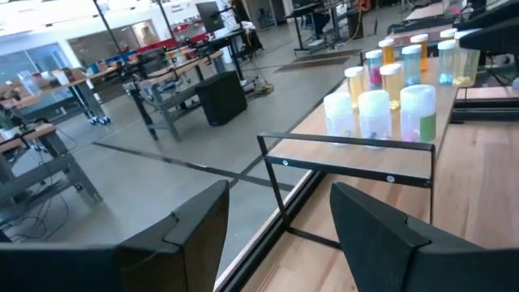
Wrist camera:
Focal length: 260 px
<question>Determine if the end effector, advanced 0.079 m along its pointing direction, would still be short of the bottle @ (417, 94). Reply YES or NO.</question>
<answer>YES</answer>
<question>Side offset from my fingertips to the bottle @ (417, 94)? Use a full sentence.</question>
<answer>Taken left-right from the claw, the bottle @ (417, 94) is located 142 mm right.</answer>
